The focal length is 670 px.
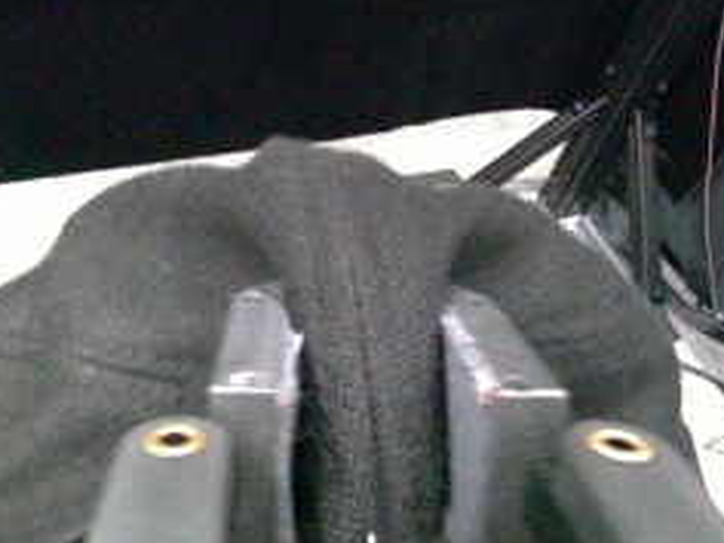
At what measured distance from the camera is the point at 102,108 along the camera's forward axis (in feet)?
3.045

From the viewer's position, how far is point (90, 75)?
0.880m

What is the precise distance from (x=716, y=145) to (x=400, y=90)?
1.879ft

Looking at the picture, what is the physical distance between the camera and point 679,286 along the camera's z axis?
139.8 cm

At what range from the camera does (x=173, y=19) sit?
86.9 centimetres

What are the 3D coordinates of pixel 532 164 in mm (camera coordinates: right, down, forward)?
(321, -205, 1323)

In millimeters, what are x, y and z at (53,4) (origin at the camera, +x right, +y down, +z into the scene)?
(-377, -327, 783)

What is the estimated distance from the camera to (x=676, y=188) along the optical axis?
1337 mm

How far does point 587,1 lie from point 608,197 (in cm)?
45.6

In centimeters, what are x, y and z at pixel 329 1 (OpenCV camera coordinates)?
(-4.8, -38.1, 94.9)

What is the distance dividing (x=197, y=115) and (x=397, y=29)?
1.092ft

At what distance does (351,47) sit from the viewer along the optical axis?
1.033 m

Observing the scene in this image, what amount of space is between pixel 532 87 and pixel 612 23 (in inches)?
6.43

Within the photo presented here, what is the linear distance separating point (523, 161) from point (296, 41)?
52.8 centimetres

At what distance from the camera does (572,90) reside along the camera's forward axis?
1.332m

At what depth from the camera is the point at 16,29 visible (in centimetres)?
78.4

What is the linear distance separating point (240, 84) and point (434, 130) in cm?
42.5

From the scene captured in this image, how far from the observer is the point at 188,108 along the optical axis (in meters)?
0.995
